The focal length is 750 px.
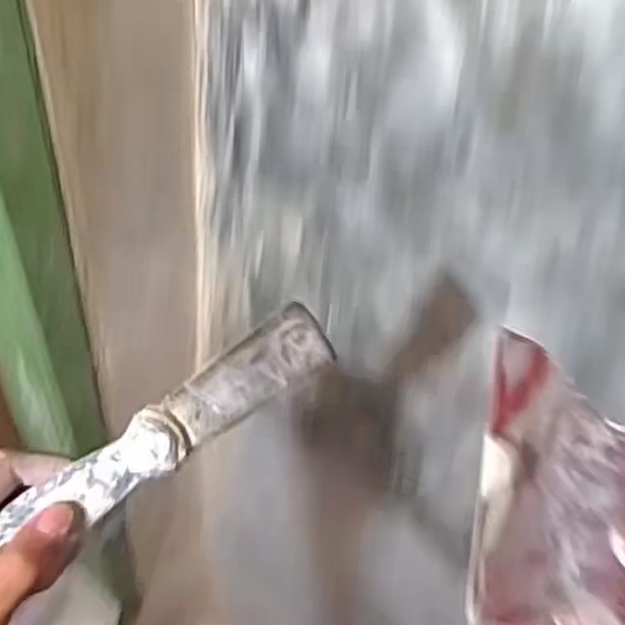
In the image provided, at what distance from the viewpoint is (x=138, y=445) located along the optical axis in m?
0.352

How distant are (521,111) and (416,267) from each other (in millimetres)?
158

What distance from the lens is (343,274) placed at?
0.587 metres

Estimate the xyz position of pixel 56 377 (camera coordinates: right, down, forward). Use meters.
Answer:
(-0.210, 0.054, 0.605)

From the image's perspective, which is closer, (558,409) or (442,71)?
(558,409)

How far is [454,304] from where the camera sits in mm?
539

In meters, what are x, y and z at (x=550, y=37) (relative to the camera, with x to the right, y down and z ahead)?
(0.115, -0.133, 0.372)

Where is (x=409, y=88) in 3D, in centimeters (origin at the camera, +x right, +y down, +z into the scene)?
(5.5, -12.9, 43.9)

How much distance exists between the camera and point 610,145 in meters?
0.392

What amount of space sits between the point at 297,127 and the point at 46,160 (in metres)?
0.166

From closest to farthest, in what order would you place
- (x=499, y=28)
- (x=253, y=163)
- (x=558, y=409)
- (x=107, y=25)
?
1. (x=558, y=409)
2. (x=499, y=28)
3. (x=107, y=25)
4. (x=253, y=163)

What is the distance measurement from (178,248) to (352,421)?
24.7 cm

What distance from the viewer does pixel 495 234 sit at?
1.555 ft

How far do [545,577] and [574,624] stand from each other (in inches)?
1.70

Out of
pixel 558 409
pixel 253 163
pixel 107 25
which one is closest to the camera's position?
pixel 558 409

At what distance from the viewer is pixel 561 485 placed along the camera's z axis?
326 millimetres

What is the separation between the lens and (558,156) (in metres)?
0.413

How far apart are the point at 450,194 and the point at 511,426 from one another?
198mm

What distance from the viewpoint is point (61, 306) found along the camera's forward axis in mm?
544

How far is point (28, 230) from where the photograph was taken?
0.478 metres

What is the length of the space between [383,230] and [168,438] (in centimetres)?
24.4

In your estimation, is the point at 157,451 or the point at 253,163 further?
the point at 253,163
